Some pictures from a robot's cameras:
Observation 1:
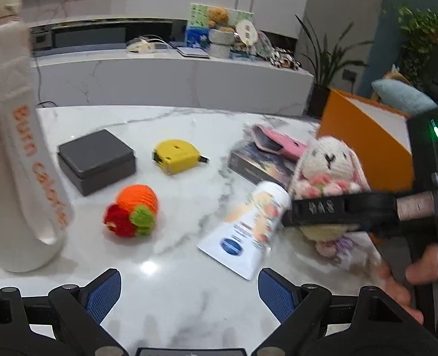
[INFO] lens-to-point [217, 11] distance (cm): 129.4
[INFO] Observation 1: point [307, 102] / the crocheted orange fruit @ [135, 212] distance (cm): 167.8
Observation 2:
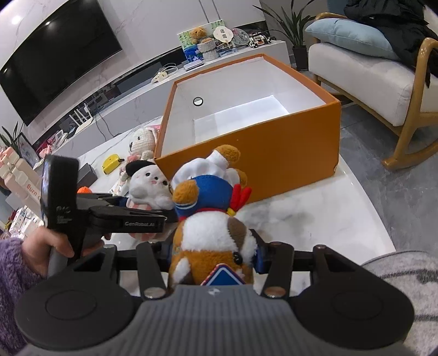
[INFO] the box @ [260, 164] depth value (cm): 23.2
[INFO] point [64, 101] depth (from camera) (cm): 131.4
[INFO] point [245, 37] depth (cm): 128.0
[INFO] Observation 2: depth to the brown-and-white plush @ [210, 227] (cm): 9.3
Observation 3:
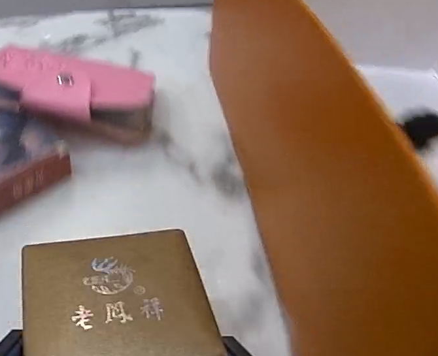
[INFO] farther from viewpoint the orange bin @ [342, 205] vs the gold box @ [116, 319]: orange bin
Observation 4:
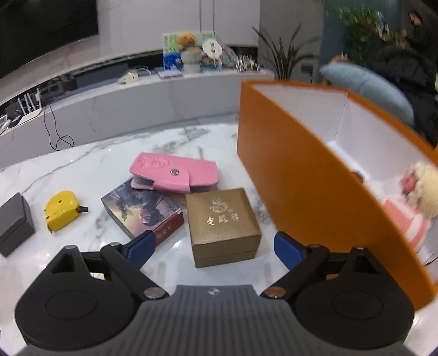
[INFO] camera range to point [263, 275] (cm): 18.0
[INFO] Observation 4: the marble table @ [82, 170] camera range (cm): 28.4
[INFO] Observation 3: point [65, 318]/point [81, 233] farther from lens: point [81, 233]
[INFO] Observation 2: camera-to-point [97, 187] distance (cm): 47.5
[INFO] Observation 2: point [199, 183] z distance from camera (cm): 11.0
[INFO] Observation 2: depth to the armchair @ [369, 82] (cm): 42.5
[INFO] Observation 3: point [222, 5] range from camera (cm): 30.5
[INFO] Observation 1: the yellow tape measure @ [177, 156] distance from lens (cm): 32.6
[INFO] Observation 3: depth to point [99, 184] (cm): 26.5
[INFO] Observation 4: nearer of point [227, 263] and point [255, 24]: point [227, 263]
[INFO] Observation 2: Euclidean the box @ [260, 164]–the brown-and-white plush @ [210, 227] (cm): 15.5
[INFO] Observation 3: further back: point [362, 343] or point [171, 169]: point [171, 169]
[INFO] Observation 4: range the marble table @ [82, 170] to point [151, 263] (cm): 21.1
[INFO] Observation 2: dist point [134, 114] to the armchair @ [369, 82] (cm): 145.5
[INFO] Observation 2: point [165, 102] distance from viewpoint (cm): 137.9
